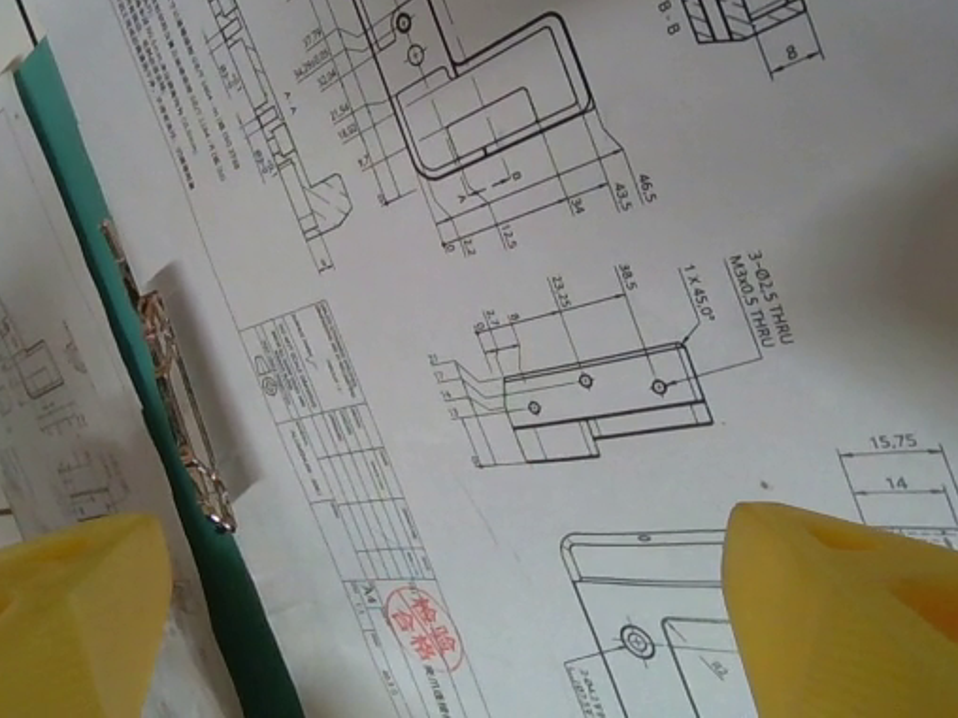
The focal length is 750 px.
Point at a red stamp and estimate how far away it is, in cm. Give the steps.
Position in the image: (419, 622)
Edge pixels: (390, 595), (458, 662)
Size in pixels = sqrt((458 - 390)^2 + (662 - 595)^2) = 95 px
Actual size: about 2.5 cm
Depth = focal length * actual size / size in pixels = 750 * 2.5 / 95 = 19.7 cm
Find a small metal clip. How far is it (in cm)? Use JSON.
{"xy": [197, 458], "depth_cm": 22.1}
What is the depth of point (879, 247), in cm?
10.7
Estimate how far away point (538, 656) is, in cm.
17.4
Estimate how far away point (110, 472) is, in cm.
30.6
